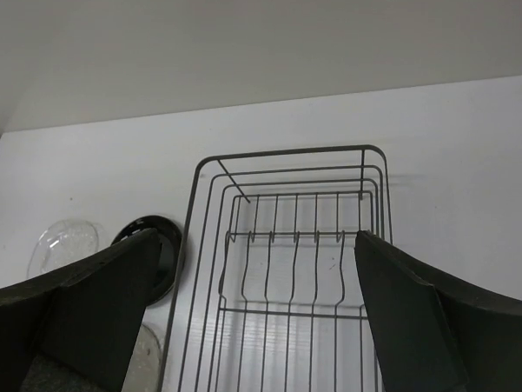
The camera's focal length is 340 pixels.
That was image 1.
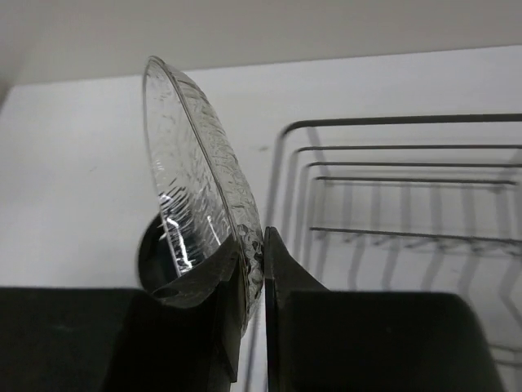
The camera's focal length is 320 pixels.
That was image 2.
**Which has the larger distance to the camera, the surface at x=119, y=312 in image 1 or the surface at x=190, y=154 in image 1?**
The surface at x=190, y=154 in image 1

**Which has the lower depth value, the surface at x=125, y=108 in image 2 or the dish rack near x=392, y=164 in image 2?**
The dish rack near x=392, y=164 in image 2

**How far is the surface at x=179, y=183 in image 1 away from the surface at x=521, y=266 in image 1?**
51 centimetres

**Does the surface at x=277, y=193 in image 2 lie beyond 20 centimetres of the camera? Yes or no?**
Yes

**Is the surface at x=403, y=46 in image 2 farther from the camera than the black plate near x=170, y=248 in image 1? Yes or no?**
No

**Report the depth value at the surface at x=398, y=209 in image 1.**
47 centimetres

